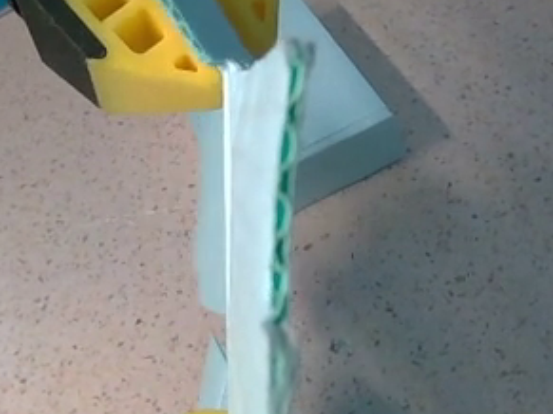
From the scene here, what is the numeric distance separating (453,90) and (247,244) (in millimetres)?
423

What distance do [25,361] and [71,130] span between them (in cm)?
18.6

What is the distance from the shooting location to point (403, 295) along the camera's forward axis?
39.2cm

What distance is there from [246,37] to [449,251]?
0.764ft

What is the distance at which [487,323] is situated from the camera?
371 mm

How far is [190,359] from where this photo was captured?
40.1cm

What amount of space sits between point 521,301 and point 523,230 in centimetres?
4.1

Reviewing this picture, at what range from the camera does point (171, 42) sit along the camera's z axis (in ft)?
0.634

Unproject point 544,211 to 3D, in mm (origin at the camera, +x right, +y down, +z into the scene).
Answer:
(140, 2, 399)

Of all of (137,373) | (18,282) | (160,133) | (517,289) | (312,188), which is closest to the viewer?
(517,289)

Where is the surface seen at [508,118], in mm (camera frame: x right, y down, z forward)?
(135, -52, 441)

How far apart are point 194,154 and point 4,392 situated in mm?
187

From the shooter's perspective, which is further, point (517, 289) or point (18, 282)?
point (18, 282)

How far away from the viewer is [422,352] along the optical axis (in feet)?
1.216

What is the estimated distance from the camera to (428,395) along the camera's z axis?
0.358 metres

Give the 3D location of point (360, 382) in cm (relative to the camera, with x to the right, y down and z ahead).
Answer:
(4.0, 8.6, 37.0)

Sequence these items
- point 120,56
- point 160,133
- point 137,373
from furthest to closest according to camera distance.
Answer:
point 160,133, point 137,373, point 120,56

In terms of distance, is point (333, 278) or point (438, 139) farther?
point (438, 139)

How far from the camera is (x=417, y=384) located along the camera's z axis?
36.2 cm

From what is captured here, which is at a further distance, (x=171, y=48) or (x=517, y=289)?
(x=517, y=289)

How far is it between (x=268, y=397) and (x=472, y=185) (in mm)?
382

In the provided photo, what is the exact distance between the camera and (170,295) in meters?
0.430

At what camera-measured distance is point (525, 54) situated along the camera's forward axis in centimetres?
46.6
